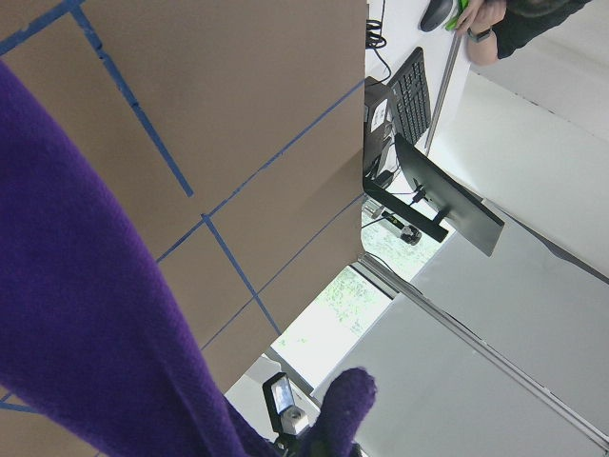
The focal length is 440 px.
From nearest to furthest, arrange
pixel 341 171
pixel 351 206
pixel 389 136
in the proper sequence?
pixel 341 171 → pixel 351 206 → pixel 389 136

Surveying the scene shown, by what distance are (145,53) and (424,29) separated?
2.731ft

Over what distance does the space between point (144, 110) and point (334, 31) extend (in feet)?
1.113

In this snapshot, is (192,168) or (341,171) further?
(341,171)

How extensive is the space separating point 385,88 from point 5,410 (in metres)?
0.966

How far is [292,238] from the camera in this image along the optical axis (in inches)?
41.50

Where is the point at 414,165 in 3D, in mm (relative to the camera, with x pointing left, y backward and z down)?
(-272, -1100, -164)

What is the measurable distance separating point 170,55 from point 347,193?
70.6cm

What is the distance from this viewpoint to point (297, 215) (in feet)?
3.279

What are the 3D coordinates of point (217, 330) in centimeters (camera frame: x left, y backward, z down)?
(20.8, -105.1, 23.7)

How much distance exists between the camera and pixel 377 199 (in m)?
1.316

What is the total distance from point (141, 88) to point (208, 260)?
1.296 ft

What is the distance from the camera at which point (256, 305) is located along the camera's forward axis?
1137 millimetres

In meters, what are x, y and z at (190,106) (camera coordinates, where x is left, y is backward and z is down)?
(0.145, -0.564, -0.159)

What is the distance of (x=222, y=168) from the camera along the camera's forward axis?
0.692 metres

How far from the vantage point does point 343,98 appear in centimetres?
83.6

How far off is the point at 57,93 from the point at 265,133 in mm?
344

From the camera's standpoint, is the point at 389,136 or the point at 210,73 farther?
the point at 389,136

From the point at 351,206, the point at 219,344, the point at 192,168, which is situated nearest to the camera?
the point at 192,168

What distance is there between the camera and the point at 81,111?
45.6 cm

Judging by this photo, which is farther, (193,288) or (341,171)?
(341,171)

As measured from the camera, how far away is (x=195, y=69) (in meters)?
0.533

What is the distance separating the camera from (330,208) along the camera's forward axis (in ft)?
3.678
